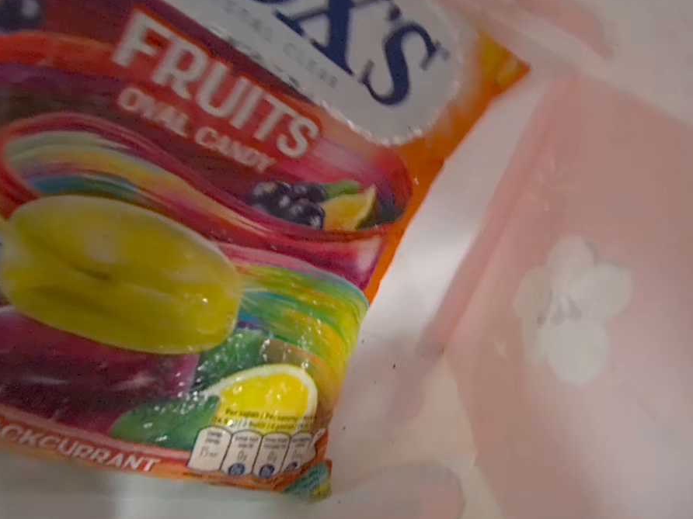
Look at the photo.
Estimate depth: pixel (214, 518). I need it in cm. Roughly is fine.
16 cm
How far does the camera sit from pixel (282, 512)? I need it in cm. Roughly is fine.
16 cm
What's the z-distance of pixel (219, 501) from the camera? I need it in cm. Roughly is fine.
16 cm
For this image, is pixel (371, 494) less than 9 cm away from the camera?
No
